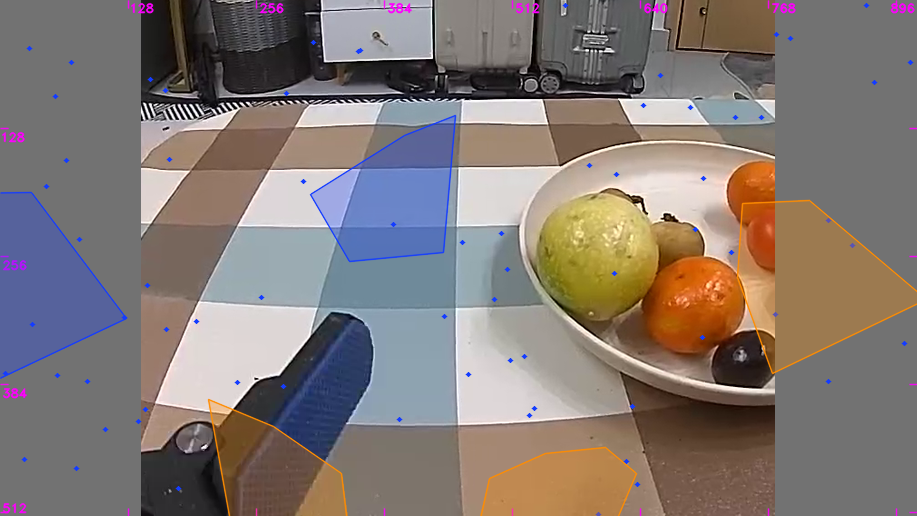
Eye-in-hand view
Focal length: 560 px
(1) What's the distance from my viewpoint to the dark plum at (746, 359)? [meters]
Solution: 0.183
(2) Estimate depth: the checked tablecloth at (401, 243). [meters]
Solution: 0.297
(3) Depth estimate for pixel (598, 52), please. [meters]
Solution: 1.512
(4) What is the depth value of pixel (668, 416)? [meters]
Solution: 0.199
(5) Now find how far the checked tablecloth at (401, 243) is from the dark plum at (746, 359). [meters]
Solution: 0.181
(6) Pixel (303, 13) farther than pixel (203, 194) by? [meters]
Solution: 1.288
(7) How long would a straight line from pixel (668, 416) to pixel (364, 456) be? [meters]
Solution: 0.115
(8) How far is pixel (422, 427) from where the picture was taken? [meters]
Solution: 0.206
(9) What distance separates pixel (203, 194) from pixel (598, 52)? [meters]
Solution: 1.417
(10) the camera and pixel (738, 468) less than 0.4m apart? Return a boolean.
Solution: true
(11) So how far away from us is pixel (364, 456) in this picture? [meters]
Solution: 0.196
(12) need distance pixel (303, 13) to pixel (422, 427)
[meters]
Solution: 1.716
